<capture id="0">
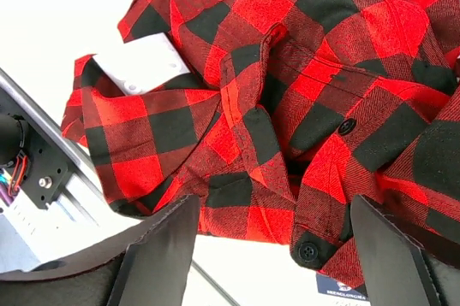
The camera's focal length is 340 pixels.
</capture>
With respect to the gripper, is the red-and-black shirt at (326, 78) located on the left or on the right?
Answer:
right
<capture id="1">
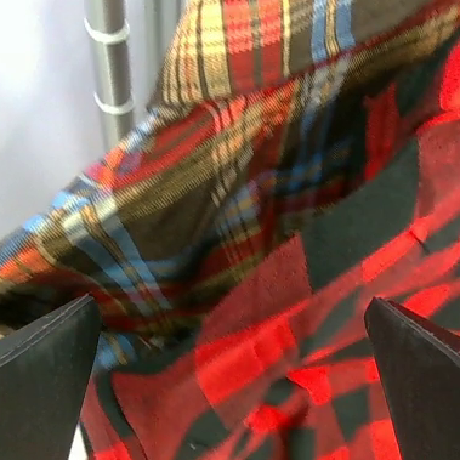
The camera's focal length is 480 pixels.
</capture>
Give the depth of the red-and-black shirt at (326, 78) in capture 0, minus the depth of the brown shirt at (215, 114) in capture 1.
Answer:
7.2 cm
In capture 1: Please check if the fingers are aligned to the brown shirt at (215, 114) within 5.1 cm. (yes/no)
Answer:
yes
